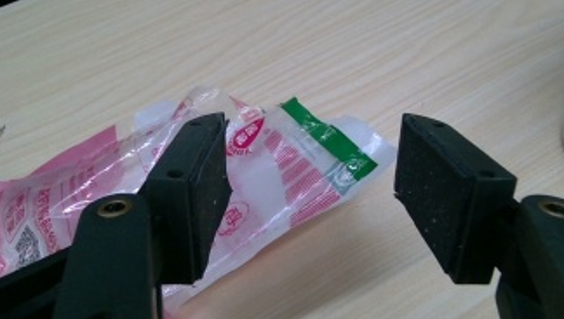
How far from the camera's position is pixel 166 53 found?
32.7cm

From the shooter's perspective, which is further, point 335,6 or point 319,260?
point 335,6

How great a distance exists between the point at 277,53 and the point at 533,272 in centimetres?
26.7

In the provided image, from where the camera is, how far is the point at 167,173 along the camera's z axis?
0.258 ft

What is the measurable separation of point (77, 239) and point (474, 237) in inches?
3.01

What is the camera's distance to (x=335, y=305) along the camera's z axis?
0.19 metres

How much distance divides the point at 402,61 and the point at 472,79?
0.163 feet

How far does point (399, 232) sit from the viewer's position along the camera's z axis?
20.6 centimetres

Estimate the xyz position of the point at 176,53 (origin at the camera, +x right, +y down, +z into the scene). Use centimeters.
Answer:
(-9.1, -9.2, 32.5)

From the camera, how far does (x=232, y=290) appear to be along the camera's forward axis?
0.20 meters

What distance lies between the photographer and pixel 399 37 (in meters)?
0.29

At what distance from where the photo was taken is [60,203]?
0.20 m

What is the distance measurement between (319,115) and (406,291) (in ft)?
0.41

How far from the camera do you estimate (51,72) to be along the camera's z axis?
1.102ft

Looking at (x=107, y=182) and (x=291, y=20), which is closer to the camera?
(x=107, y=182)

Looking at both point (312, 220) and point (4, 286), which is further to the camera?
point (312, 220)

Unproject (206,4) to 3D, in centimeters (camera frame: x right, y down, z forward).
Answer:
(-7.3, -15.1, 36.1)
